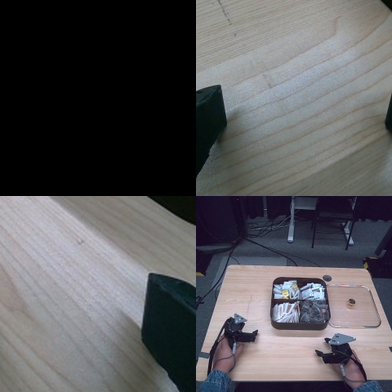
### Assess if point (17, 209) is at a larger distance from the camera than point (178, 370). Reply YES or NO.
YES.

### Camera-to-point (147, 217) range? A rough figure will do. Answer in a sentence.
The camera sees point (147, 217) at a depth of 0.14m.

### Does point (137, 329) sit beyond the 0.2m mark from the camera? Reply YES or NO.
NO.

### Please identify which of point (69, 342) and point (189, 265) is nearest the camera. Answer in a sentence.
For point (69, 342) versus point (189, 265), closer to the camera is point (69, 342).

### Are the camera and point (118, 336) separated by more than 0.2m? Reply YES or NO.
NO.

